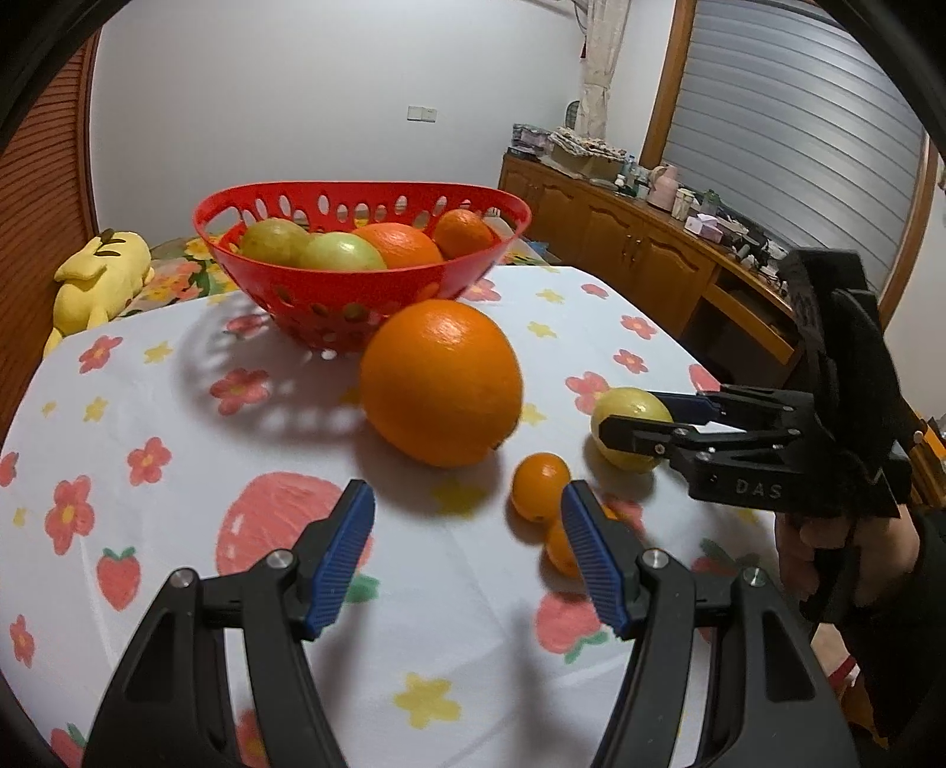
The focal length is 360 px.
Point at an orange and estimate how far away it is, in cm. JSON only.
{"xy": [441, 380], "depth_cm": 15.0}
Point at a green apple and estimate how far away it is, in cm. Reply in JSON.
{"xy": [340, 251], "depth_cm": 18.1}
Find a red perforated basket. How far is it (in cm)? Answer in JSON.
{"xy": [330, 310], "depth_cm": 18.3}
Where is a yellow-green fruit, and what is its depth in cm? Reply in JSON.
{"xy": [625, 401], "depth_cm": 19.5}
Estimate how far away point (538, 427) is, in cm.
23.2
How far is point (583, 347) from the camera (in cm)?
31.5
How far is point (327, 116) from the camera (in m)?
1.390
